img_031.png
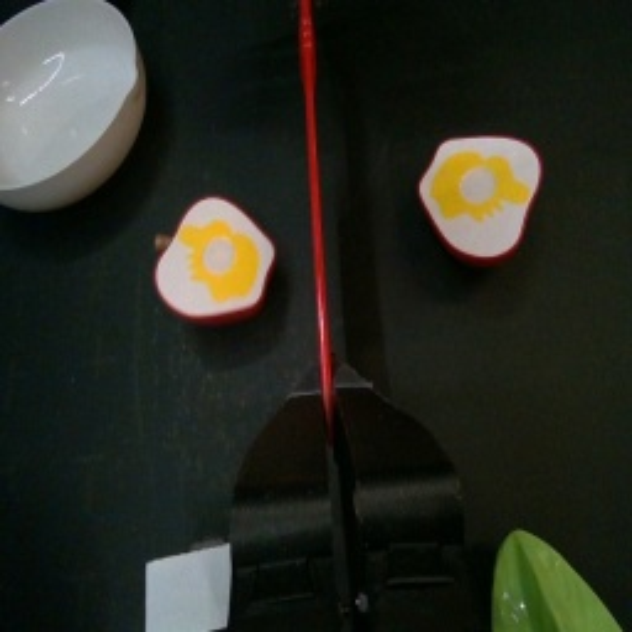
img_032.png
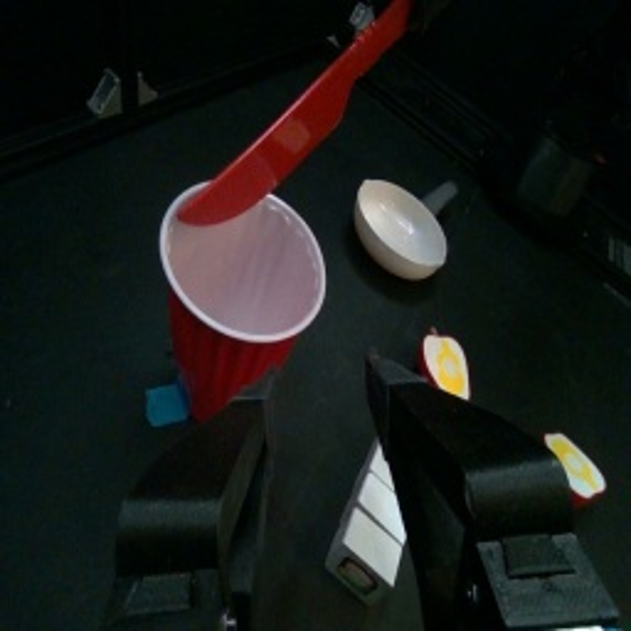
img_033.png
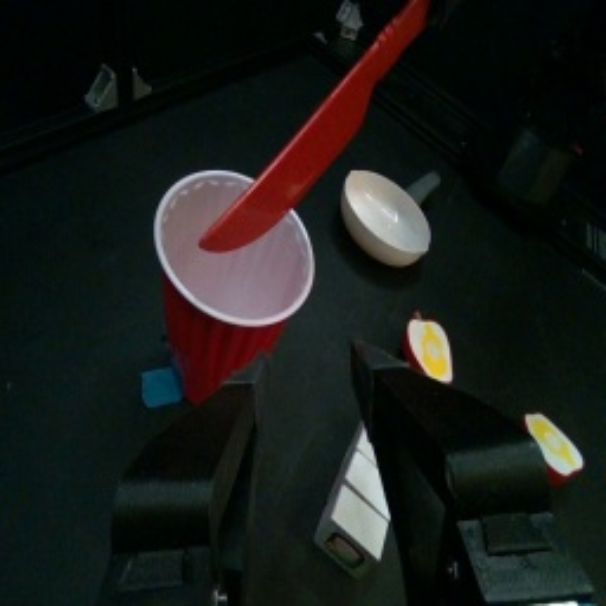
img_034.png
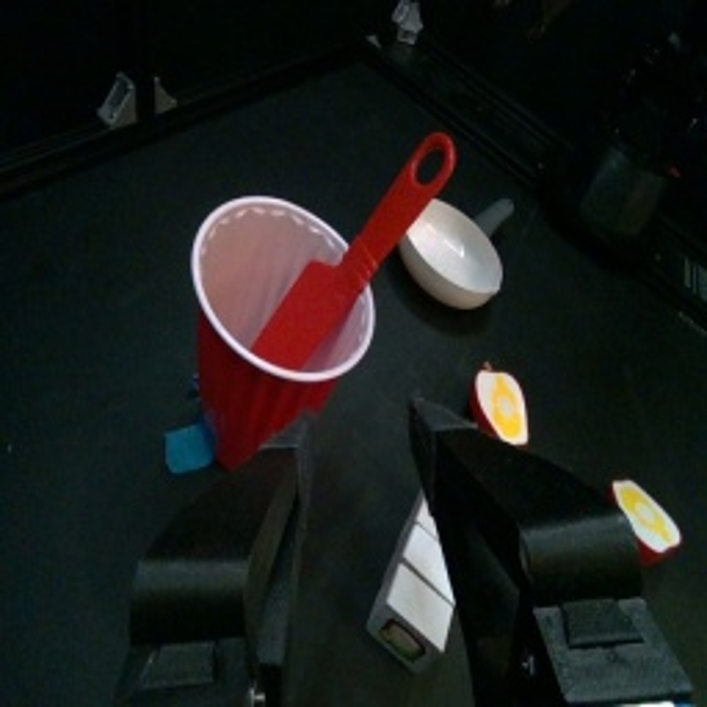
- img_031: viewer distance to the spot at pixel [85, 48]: 0.30 m
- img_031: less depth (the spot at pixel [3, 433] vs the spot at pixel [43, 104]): the spot at pixel [3, 433]
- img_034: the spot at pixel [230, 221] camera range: 0.25 m
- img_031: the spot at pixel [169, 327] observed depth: 0.22 m
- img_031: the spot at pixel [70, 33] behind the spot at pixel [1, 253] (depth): 0.04 m
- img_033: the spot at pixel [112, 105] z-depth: 0.43 m
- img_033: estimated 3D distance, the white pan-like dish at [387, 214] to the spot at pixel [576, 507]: 0.34 m
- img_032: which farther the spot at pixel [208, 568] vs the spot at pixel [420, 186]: the spot at pixel [420, 186]
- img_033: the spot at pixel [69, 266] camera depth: 0.31 m
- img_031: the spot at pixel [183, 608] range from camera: 0.15 m
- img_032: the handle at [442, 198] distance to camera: 0.57 m
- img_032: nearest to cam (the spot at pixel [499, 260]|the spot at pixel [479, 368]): the spot at pixel [479, 368]
